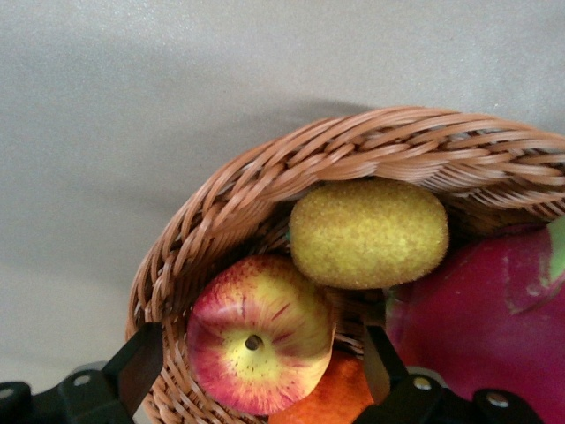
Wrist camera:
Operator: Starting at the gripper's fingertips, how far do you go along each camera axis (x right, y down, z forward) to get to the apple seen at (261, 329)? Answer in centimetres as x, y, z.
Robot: (0.0, -1.5, -2.0)
